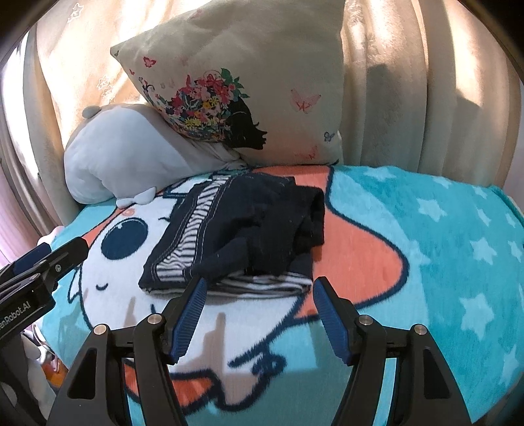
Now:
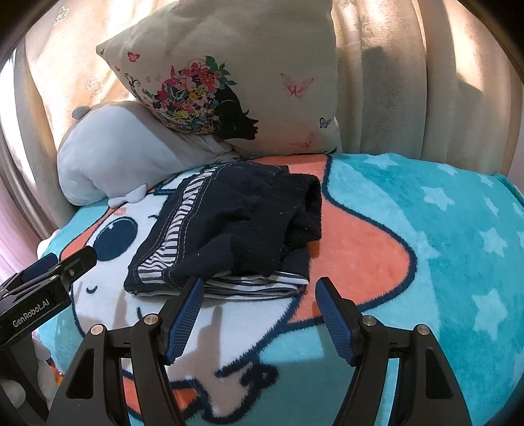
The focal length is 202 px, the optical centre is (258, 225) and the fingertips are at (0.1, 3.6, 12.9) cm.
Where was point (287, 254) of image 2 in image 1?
[294, 257]
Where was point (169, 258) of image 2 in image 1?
[187, 258]
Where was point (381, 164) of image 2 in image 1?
[379, 176]
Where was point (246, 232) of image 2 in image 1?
[258, 236]
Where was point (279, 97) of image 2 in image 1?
[288, 111]
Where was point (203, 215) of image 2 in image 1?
[219, 220]
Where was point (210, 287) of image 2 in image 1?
[223, 285]
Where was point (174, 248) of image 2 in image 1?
[192, 249]
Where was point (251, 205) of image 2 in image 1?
[262, 212]
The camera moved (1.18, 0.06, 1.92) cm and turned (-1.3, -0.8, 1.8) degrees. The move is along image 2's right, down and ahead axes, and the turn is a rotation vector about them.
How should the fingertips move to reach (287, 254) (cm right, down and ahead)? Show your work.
Match in image 1: (294, 257)
Lens distortion: small
Without the rotation = (294, 257) rotated by (1.3, 0.8, -1.8) degrees = (298, 251)
Shift in x = 298 − 287 = 11 px
Pixels from centre = 298 − 258 = 40 px
Depth = (focal length × move right − pixels from centre × move ahead) / shift = (202 × 1.18 − 40 × 1.92) / 11 = (238.36 − 76.8) / 11 = 161.56 / 11 = 14.7 cm
Right of the camera = (x − centre x) × depth / focal length = (287 − 258) × 14.7 / 202 = 2.1 cm
Down from the camera = (y − centre y) × depth / focal length = (254 − 225) × 14.7 / 202 = 2.1 cm
From the fingertips = (right, down, depth) − fingertips = (2.1, 2.1, 14.7) − (0.1, 3.6, 12.9) = (2.0, -1.5, 1.8) cm
Between the fingers? no
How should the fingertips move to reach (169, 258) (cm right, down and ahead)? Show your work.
Match in image 1: (187, 258)
Lens distortion: too large to triangulate
Estimated depth ≈ 14.6 cm
Right of the camera ≈ -7.0 cm
Down from the camera ≈ 2.6 cm
From the fingertips = (right, down, depth) − fingertips = (-7.0, 2.6, 14.6) − (0.1, 3.6, 12.9) = (-7.1, -1.0, 1.7) cm
Between the fingers? no
